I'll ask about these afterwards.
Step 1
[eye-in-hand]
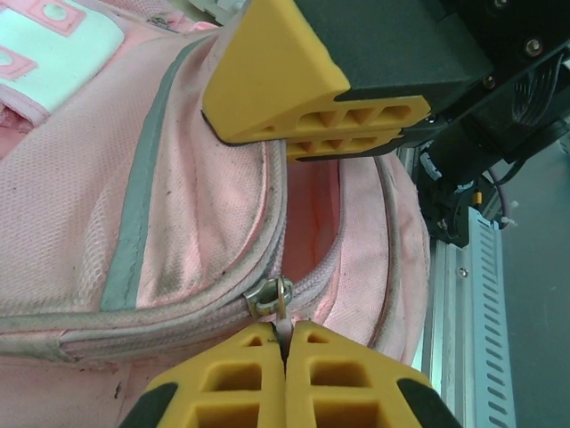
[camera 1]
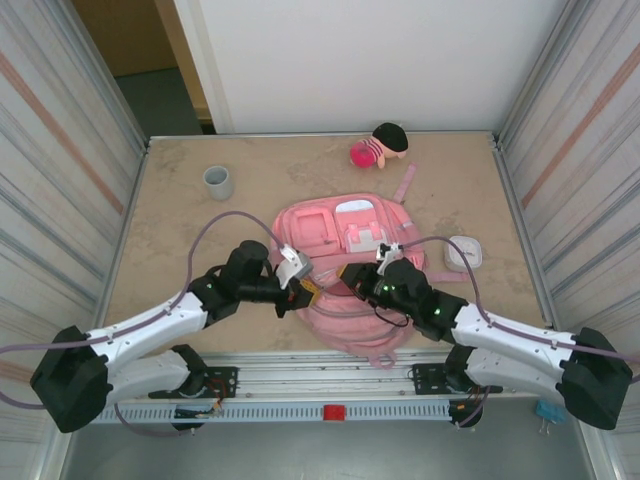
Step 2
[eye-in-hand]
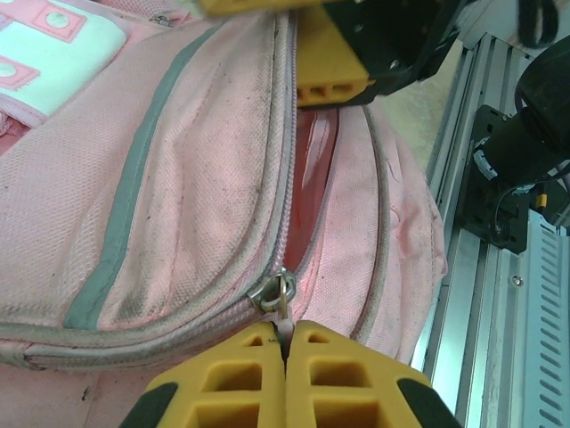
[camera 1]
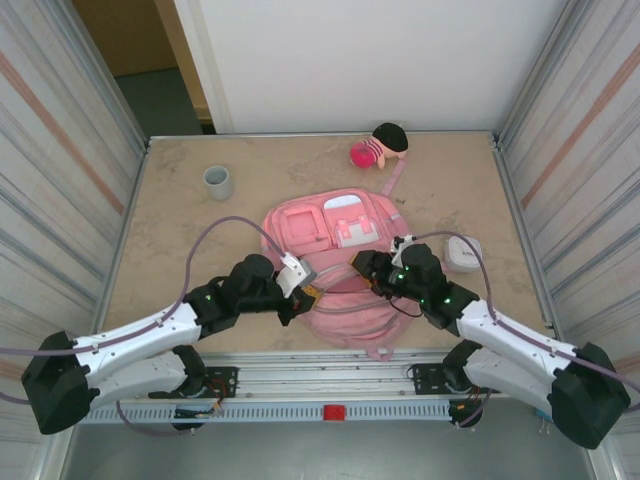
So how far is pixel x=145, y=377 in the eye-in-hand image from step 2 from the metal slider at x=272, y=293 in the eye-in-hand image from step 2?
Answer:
My estimate is 70 mm.
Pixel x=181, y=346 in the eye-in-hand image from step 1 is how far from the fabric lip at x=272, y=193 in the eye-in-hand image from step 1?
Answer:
Roughly 51 mm.
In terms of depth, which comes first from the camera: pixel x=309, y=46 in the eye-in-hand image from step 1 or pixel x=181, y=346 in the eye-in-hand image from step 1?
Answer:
That would be pixel x=309, y=46 in the eye-in-hand image from step 1.
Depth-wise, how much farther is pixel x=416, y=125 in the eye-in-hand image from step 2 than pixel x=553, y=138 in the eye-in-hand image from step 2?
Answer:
Something like 106 mm.
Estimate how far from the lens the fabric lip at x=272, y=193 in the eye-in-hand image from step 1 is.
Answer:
Roughly 97 mm.
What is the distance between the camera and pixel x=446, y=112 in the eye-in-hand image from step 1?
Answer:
Looks like 101 mm.
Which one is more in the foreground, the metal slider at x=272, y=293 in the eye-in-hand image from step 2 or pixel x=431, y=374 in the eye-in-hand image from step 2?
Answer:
The metal slider at x=272, y=293 in the eye-in-hand image from step 2 is closer to the camera.
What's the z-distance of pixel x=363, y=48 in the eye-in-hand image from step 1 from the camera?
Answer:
About 77 mm.
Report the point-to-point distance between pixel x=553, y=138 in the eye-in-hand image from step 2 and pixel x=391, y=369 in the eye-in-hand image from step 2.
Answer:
Roughly 307 mm.
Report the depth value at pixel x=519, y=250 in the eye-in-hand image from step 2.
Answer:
Approximately 321 mm.
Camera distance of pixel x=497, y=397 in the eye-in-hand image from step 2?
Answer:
The depth is 252 mm.
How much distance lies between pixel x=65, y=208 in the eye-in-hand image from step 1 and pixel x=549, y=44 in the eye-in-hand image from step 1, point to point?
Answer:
Estimated: 144 mm.
